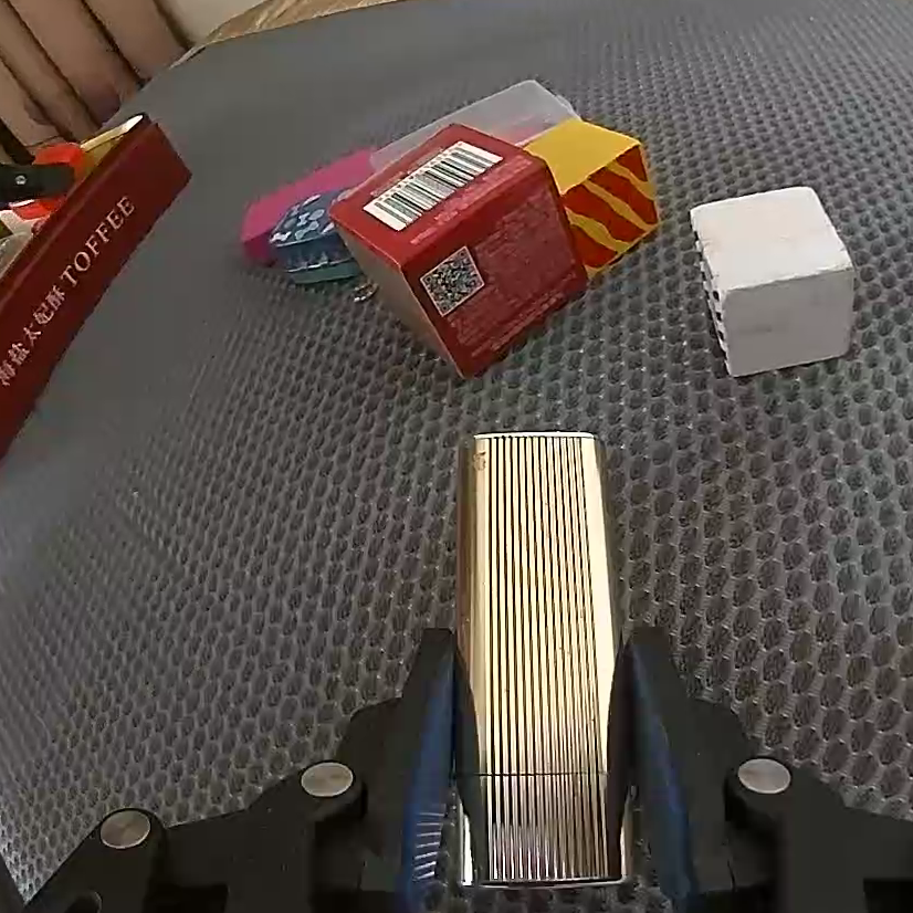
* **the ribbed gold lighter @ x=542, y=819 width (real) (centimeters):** 2.5
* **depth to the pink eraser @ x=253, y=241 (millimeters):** 241
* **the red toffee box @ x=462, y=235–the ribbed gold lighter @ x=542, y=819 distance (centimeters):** 12.7
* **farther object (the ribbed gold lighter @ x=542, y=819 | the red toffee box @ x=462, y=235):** red toffee box
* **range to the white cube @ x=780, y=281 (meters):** 0.140
